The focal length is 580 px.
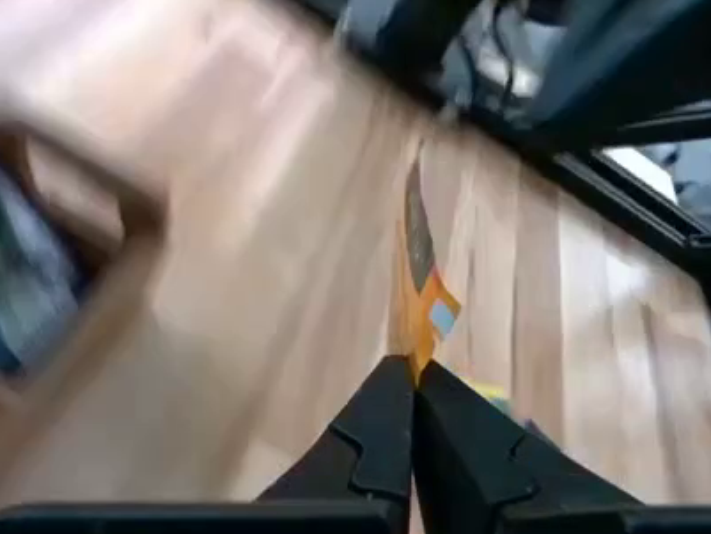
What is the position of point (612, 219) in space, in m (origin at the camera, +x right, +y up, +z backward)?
(0.241, 0.045, -0.534)

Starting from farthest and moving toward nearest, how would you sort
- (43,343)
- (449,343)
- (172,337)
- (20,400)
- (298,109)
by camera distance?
(298,109) → (449,343) → (172,337) → (43,343) → (20,400)

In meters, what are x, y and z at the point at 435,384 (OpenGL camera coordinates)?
(0.013, -0.018, -0.090)

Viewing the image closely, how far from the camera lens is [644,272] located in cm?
50.8

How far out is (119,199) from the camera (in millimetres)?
214

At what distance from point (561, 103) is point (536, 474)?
11.2 cm

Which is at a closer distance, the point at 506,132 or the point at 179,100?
the point at 179,100

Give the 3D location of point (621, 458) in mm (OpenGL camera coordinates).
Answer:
(168, -121, -353)

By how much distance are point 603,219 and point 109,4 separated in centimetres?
43.4

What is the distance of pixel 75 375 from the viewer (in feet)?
0.727

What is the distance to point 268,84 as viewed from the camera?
0.398 m

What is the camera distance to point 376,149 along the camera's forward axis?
0.416 meters

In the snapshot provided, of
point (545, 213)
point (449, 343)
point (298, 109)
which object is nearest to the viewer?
point (449, 343)

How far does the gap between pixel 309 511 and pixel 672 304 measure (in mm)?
548

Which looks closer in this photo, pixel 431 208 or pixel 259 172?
pixel 259 172

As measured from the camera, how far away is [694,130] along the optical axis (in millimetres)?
462

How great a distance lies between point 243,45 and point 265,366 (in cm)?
24.9

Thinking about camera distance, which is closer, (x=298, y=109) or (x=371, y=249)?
(x=371, y=249)

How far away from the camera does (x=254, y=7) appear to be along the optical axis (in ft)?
1.458

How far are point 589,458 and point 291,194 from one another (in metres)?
0.240

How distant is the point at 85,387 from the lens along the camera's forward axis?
224mm

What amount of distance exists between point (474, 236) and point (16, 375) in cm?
30.1

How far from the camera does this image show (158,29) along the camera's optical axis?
14.75 inches
